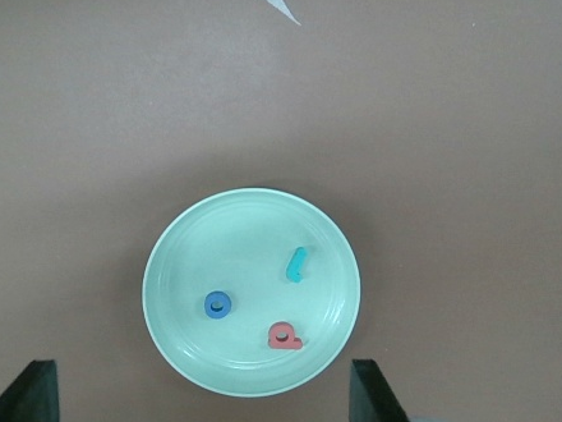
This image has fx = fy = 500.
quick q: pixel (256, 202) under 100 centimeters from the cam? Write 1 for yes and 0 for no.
1
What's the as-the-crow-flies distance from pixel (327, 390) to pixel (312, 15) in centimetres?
Approximately 36.1 centimeters.
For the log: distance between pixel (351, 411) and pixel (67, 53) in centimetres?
39.3 centimeters
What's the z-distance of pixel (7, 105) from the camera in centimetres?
41.8 centimeters, roughly.
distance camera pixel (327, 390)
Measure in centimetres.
Pixel (327, 390) sits about 50.9 centimeters away.
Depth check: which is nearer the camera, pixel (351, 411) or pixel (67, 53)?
Pixel (351, 411) is closer.
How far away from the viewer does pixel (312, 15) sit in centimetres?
The depth is 44.2 centimeters.
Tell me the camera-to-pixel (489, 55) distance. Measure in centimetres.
It's about 47.0 centimeters away.
